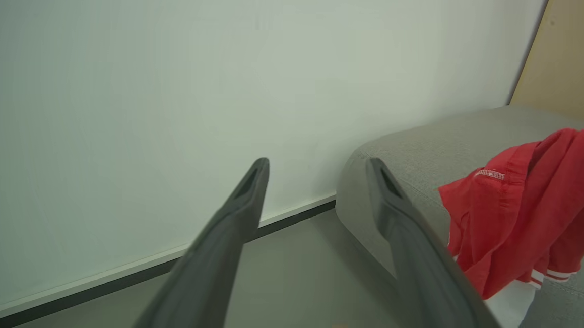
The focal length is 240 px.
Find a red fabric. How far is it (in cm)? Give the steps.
Location: (527, 205)
Endpoints: (522, 144), (567, 275)
Size in pixels = √((567 - 522)² + (275 - 144)²) = 139 px
Real size ≈ 14.6 cm
Depth = focal length · real size / size in pixels = 240 · 14.6 / 139 = 25.2 cm
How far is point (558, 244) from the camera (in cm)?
23.8
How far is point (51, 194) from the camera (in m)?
0.416
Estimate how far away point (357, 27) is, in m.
0.621
